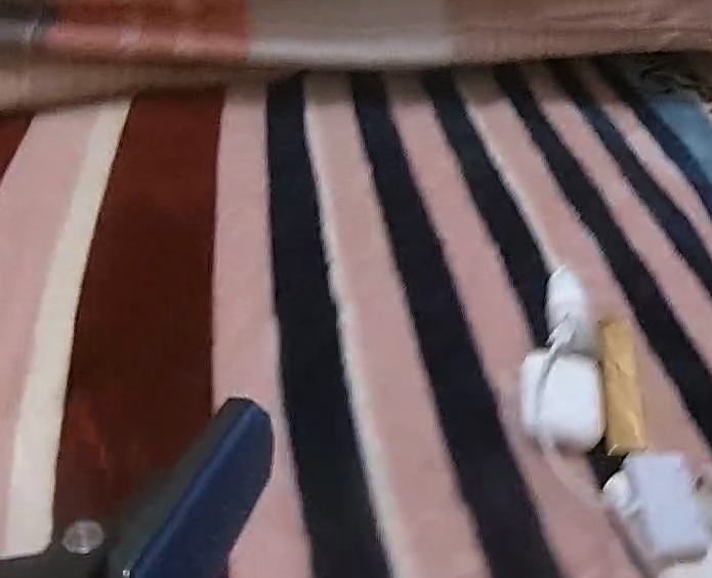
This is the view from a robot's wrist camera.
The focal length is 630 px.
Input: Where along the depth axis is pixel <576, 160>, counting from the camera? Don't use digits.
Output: forty-seven centimetres
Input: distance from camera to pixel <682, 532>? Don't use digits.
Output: twenty-two centimetres
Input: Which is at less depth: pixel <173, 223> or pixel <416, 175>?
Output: pixel <173, 223>
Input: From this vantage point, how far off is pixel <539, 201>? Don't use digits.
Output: forty-two centimetres
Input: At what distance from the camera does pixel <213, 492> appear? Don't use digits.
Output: ten centimetres
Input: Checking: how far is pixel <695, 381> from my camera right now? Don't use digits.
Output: thirty-two centimetres
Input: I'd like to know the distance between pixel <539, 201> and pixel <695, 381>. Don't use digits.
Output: seventeen centimetres
